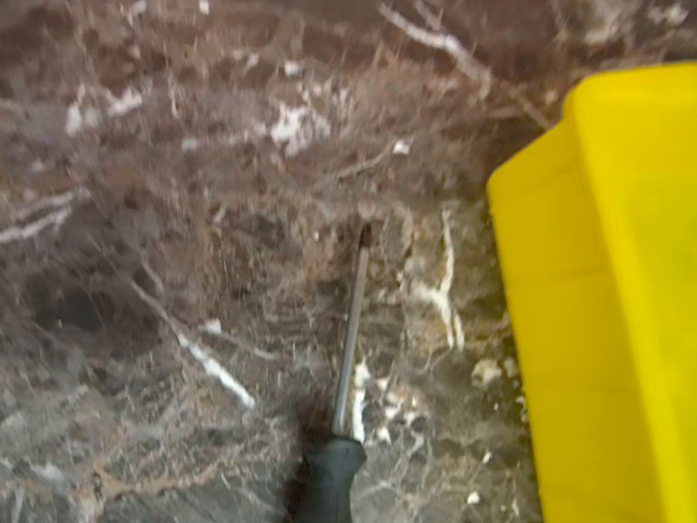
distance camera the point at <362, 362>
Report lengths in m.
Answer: I'd estimate 0.244 m.
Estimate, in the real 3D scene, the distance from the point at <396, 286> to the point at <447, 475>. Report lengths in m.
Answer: Just about 0.091 m.
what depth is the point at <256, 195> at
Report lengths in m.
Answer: About 0.247 m from the camera.
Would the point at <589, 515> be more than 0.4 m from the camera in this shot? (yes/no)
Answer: No
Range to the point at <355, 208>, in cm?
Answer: Estimated at 26.3 cm.
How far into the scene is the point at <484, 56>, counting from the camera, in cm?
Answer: About 31.2 cm from the camera.
